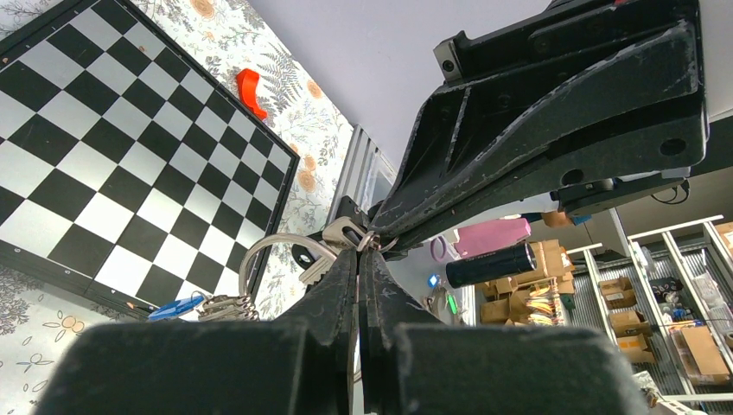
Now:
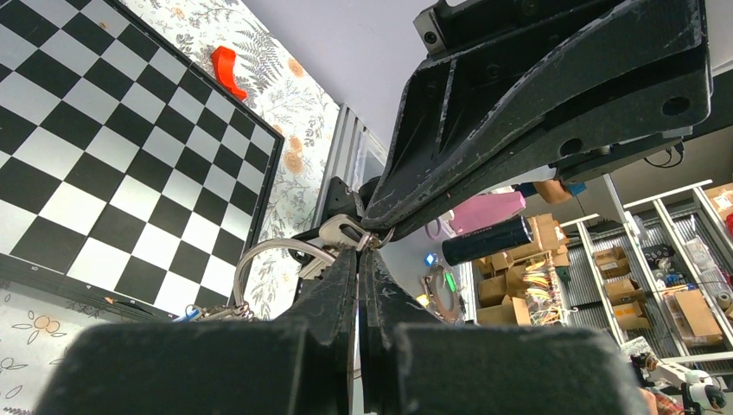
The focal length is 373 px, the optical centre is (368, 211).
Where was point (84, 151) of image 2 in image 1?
[117, 165]
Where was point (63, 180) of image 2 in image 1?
[97, 191]
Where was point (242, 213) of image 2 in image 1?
[256, 227]
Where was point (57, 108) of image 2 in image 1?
[97, 124]
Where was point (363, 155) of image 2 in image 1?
[373, 175]
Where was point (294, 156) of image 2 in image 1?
[307, 175]
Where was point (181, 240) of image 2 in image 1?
[199, 252]
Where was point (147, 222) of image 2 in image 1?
[169, 233]
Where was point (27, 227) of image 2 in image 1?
[63, 233]
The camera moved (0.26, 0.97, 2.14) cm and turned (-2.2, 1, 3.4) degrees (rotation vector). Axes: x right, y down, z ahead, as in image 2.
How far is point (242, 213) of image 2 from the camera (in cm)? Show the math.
In image 1: (256, 227)
Lens distortion: small
Without the rotation = (256, 227) rotated by (2.2, -1, -3.4) degrees = (250, 220)
Disparity in x = 250 - 242 = 8 px, too small to triangulate
Depth ≈ 45.0 cm
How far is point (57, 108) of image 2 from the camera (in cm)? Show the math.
In image 1: (97, 124)
Lens distortion: small
Without the rotation = (97, 124) rotated by (2.2, -1, -3.4) degrees = (79, 124)
Disparity in x = 79 - 57 = 22 px
Pixels from centre = 79 - 368 = -289 px
Depth = (focal length * move right - pixels from centre * move ahead) / disparity = (373 * 0.26 - (-289) * 2.14) / 22 = (96.98 - (-618.46)) / 22 = 715.44 / 22 = 32.5 cm
